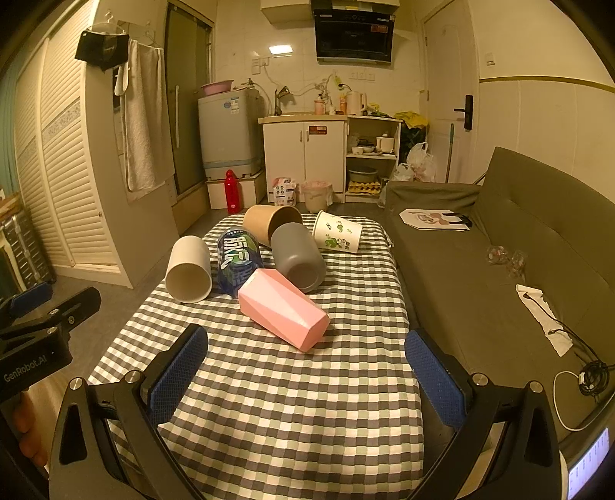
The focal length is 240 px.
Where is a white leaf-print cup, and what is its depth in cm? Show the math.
Position in the image: (338, 237)
Opposite edges: (313, 227), (360, 239)
Span in pixels = √((360 − 313)² + (239 − 227)²) = 49 px
Physical span ≈ 8.3 cm
Distance from the camera = focal length × physical span ÷ span in pixels = 240 × 8.3 ÷ 49 = 40.7 cm
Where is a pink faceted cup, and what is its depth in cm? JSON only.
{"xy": [282, 308], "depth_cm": 24.5}
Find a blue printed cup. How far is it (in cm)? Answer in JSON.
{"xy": [238, 260], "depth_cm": 30.1}
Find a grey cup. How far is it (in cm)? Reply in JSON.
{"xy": [297, 258], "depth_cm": 31.2}
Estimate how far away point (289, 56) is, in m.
1.714
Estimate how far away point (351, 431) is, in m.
0.171
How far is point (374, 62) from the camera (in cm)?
166.6
